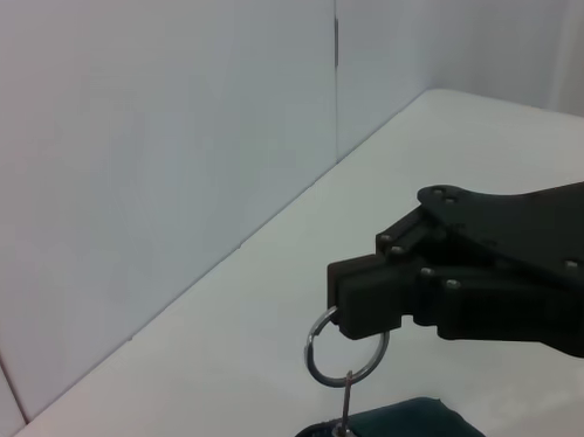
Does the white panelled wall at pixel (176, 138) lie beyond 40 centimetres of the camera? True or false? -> true
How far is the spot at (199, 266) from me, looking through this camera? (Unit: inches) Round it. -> around 22 inches
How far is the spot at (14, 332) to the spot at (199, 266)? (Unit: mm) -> around 165 millimetres
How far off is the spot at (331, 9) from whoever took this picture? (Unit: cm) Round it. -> around 60 centimetres
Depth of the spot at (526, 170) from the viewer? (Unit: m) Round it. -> around 0.68 metres
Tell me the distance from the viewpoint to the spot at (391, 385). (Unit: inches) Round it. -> around 18 inches
